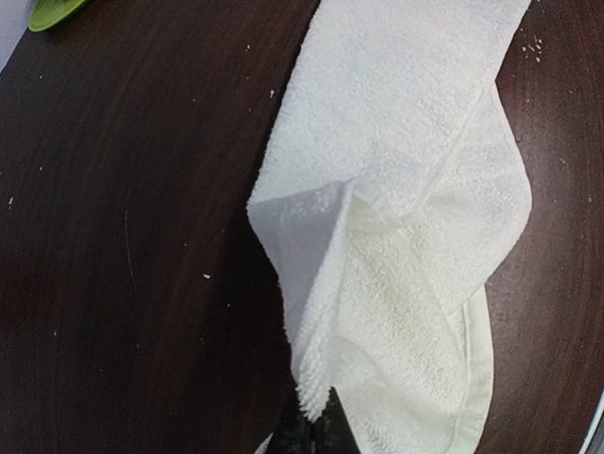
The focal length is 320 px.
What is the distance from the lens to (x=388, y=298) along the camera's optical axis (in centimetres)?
15.2

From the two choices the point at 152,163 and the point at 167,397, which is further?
the point at 152,163

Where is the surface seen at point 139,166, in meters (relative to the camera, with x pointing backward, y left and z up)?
(-0.200, 0.113, 0.043)

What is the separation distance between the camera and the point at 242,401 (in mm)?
168

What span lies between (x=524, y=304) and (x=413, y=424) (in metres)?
0.095

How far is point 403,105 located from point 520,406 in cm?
20.0

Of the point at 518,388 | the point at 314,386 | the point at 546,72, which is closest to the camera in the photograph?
the point at 314,386

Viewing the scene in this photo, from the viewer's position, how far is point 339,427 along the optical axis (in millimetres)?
66

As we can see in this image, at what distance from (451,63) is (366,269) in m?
0.148

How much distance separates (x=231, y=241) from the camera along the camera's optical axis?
0.183m

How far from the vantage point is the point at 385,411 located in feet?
0.440

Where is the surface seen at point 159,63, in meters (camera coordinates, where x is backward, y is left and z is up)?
(-0.213, 0.113, 0.130)

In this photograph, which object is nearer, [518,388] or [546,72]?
[518,388]

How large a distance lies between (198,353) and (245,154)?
0.125 metres

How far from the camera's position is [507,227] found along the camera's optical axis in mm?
157

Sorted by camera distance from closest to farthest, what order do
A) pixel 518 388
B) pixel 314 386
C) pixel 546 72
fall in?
pixel 314 386
pixel 518 388
pixel 546 72

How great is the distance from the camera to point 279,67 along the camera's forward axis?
0.197 metres

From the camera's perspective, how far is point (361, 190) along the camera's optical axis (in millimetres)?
166

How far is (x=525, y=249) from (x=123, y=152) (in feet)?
0.909

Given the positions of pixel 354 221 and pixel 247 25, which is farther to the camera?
pixel 247 25

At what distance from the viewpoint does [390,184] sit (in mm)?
166

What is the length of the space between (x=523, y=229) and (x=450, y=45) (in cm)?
13.1

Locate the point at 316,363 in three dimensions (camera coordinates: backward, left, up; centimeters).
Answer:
(-8.8, -0.4, -4.0)
